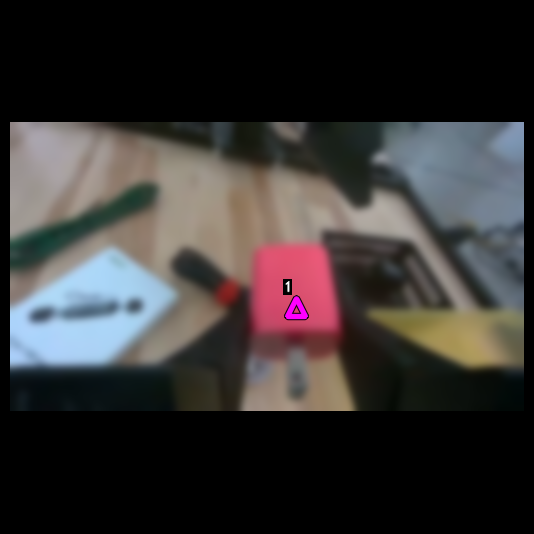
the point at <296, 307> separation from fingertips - 2 centimetres
